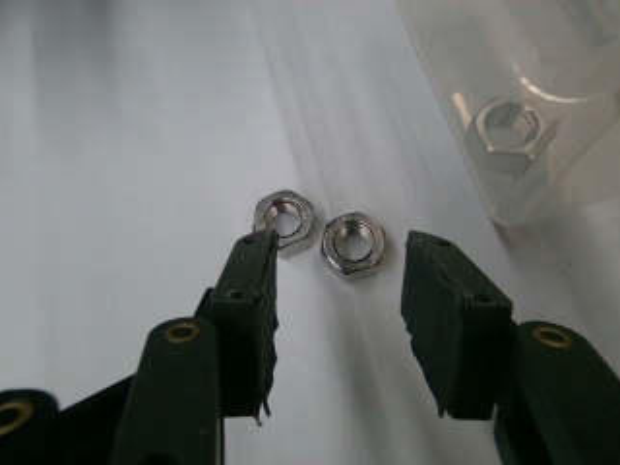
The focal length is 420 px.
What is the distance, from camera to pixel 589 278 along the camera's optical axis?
148 millimetres

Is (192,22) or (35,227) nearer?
(35,227)

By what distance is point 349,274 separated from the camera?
148 millimetres

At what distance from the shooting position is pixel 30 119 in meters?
0.192

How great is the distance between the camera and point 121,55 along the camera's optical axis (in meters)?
0.201

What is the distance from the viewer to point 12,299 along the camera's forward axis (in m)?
0.162

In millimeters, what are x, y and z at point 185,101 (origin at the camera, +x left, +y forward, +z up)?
(56, 188, 59)

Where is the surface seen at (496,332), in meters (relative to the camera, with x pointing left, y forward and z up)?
(-0.031, 0.071, -0.017)

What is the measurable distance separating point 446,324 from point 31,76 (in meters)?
0.223

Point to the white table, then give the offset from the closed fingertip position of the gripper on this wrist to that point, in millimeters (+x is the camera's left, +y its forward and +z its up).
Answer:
(82, 146), offset (108, 72, 45)

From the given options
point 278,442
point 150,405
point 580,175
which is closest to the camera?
point 150,405

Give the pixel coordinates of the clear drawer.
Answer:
(566, 88)

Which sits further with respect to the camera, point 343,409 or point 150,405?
point 343,409

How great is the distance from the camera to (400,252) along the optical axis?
0.156m

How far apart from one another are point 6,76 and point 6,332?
12.8 centimetres

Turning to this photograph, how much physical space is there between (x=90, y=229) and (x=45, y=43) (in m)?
0.111

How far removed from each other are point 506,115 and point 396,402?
120mm

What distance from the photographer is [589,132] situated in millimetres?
166

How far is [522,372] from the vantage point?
64mm
